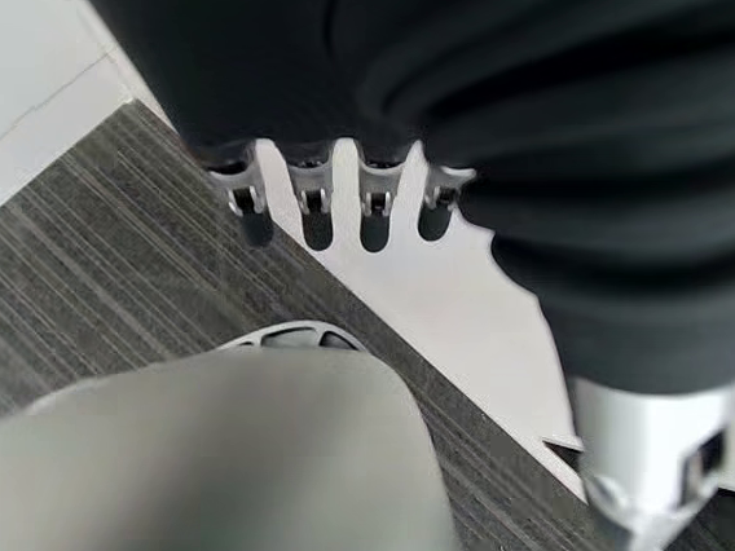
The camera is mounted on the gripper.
Input: what is distance of point (233, 468) to the camera
(Unit: cm) Just the number.
Output: 15.4
Input: distance from camera to point (259, 308) in cm? Just the number.
Output: 62.0
Input: which one closer to camera, point (615, 533) or point (295, 171)?
Output: point (615, 533)
Input: How far into the scene is point (40, 330), counting from the camera in cm? Just the number.
Output: 61.1
Input: Given point (3, 73) and point (720, 9), return the one closer to the camera.
Output: point (720, 9)
Input: dist point (720, 9) to point (40, 330) in cm? Just the number.
Output: 78.2
